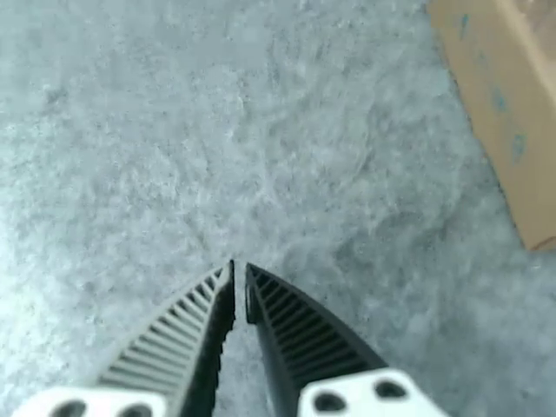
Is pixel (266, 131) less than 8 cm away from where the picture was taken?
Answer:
No
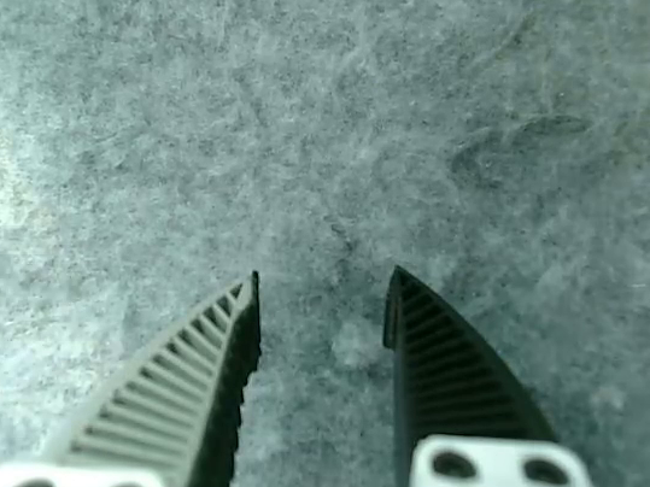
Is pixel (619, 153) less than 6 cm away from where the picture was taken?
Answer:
No
